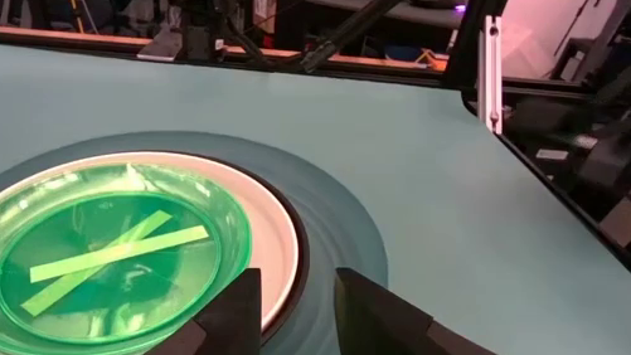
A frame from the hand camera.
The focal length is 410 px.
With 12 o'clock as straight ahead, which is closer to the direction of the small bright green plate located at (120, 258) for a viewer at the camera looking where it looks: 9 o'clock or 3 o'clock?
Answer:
9 o'clock
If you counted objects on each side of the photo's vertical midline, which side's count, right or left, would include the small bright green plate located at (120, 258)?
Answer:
left
